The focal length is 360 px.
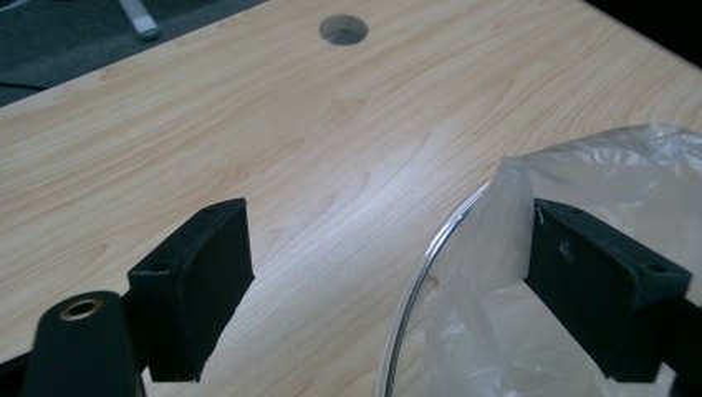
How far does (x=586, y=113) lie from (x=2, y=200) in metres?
0.482

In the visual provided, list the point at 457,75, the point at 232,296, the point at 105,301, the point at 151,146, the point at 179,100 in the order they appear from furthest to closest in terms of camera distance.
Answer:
1. the point at 457,75
2. the point at 179,100
3. the point at 151,146
4. the point at 232,296
5. the point at 105,301

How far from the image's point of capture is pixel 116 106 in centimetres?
31.1

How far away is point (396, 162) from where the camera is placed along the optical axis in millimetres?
291

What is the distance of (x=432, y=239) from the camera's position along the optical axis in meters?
0.256

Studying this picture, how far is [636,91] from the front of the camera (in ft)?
1.111

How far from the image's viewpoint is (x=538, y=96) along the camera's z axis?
1.085 ft

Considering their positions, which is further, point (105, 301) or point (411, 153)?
point (411, 153)

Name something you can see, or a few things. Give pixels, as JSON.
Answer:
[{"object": "film", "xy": [613, 166]}]

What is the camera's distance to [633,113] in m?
0.325

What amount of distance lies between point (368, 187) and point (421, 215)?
4.6 cm

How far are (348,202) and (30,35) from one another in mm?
1652

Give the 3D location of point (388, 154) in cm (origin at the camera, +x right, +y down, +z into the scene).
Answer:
(3.0, -3.6, 29.5)

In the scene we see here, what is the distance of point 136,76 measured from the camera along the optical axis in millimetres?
328

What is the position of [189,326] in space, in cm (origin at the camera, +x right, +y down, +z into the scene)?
(-3.2, 2.5, 7.0)

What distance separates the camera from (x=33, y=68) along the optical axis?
1216 millimetres

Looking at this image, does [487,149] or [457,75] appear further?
[457,75]

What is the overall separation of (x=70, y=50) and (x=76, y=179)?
1.364 meters
